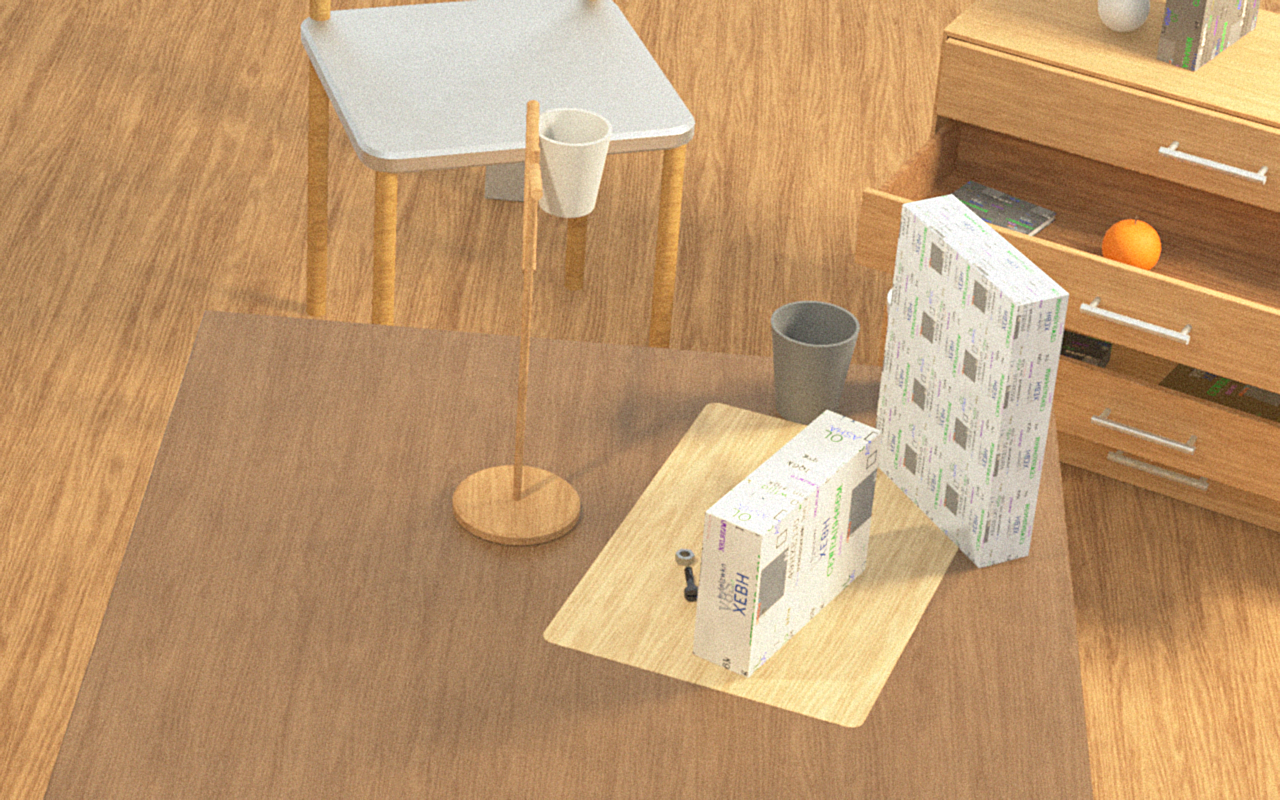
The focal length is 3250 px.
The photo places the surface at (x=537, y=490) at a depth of 3.1 metres.
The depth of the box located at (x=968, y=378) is 3.0 metres.
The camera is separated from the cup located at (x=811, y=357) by 3.2 metres.
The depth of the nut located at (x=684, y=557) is 3.0 metres.
